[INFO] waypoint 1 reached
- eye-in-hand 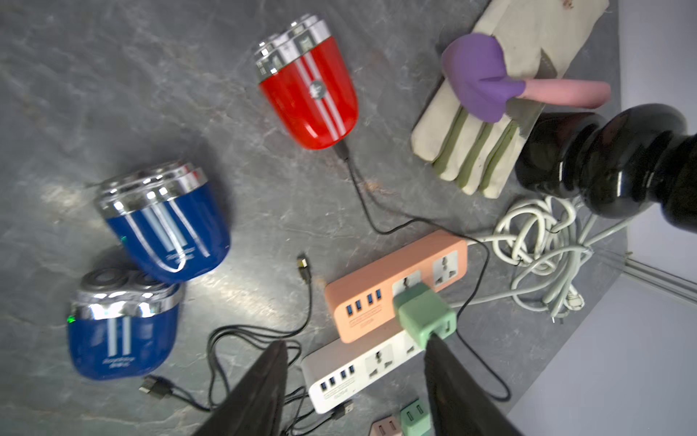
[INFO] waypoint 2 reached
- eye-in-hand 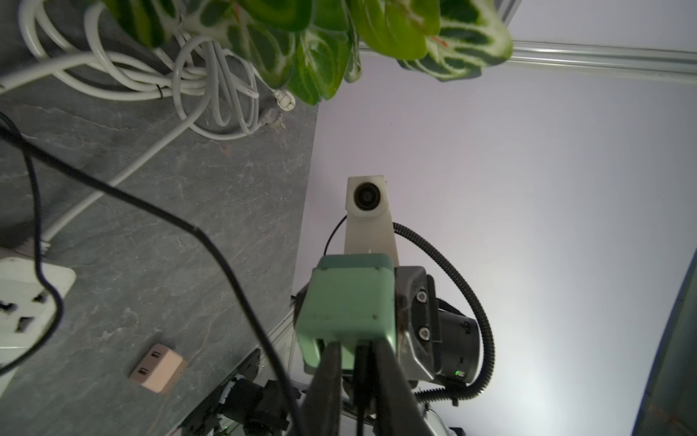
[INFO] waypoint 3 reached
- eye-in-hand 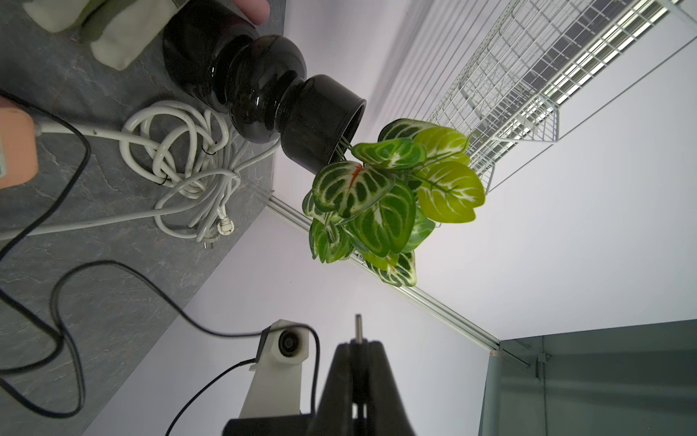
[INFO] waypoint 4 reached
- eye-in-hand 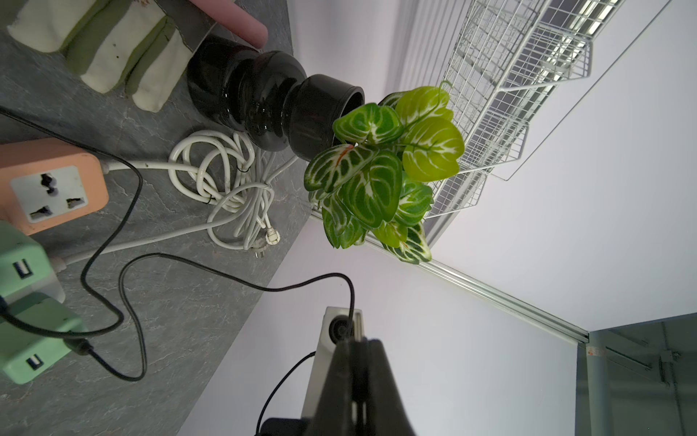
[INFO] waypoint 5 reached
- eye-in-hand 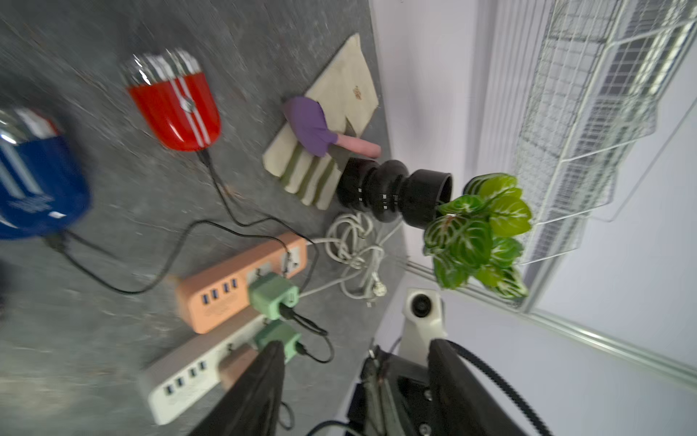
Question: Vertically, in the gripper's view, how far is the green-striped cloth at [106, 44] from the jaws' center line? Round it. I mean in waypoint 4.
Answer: Seen from the wrist camera, the green-striped cloth at [106, 44] sits off the gripper axis vertically, at 4 inches up.

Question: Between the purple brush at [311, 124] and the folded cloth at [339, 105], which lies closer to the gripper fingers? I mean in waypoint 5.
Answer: Of the purple brush at [311, 124] and the folded cloth at [339, 105], the fingers are closer to the purple brush.

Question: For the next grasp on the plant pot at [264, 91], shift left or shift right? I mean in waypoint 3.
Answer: Relative to my fingers, the plant pot at [264, 91] is on my left.

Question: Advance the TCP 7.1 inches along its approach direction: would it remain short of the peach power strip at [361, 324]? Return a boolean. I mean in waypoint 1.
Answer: false

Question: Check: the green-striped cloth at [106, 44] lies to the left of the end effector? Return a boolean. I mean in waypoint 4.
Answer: true

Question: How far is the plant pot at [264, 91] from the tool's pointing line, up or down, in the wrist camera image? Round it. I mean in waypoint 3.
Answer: According to the wrist camera, the plant pot at [264, 91] sits relative to the claw's center line at 3 inches up.

